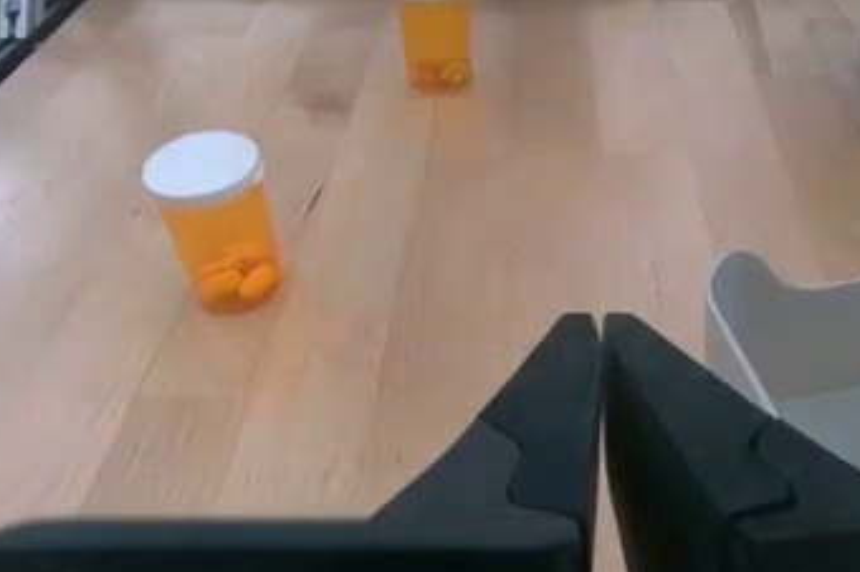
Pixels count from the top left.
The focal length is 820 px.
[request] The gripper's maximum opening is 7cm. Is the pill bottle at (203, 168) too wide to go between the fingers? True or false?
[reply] False.
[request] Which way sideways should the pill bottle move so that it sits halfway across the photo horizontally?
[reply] Right.
